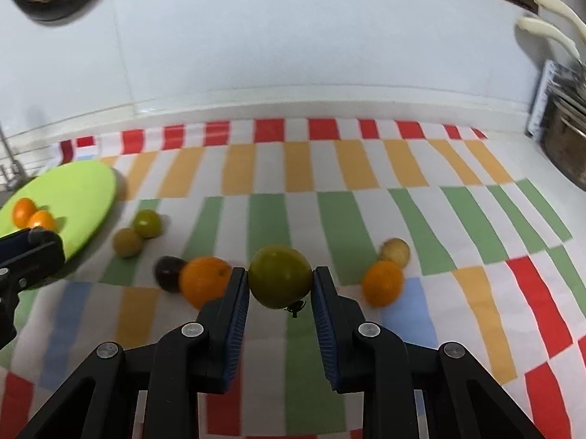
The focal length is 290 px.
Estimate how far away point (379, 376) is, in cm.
5.5
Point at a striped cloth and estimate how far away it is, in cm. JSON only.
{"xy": [498, 276], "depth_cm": 19.8}
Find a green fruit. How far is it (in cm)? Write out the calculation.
Location: (279, 274)
Edge pixels: (248, 277), (311, 277)
Apparent span = 311 - 248 = 63 px
Physical span ≈ 2.5 cm
Distance from the camera = focal length × physical span / apparent span = 290 × 2.5 / 63 = 11.5 cm
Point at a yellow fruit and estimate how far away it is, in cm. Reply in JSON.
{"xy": [396, 251], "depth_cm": 20.6}
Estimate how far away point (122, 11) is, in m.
0.289
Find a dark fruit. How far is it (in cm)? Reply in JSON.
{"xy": [167, 269], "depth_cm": 19.6}
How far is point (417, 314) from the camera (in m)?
0.184
